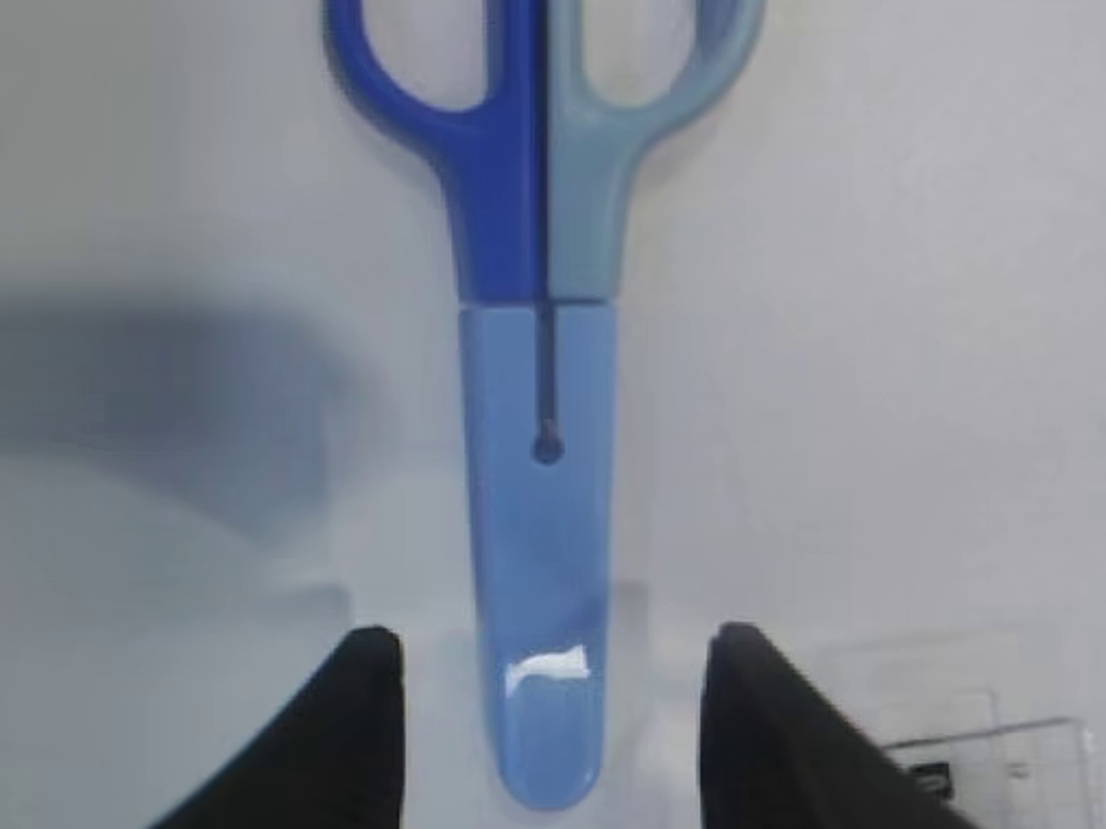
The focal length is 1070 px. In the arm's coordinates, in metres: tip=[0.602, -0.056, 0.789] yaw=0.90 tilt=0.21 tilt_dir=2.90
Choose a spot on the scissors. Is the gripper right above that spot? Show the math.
Scissors: at (537, 160)
Where the gripper would land: (565, 619)
Gap right in the image ≈ -0.004 m
Gap up in the image ≈ 0.061 m
Image right, in the arm's axes = (cos(yaw), sin(yaw)) = (cos(0.90), sin(0.90)) = (0.622, 0.783)
Image up, in the arm's axes = (-sin(yaw), cos(yaw)) = (-0.783, 0.622)
Move = gap right × image right + gap up × image up = -0.004 × (0.622, 0.783) + 0.061 × (-0.783, 0.622) = (-0.050, 0.035) m
Target = tip + move = (0.602, -0.056) + (-0.050, 0.035) = (0.552, -0.021) m
Length of the move = √((-0.050)² + 0.035²) = 0.061 m
Lined up (within 0.02 m)? 0.061 ≥ 0.02, so no
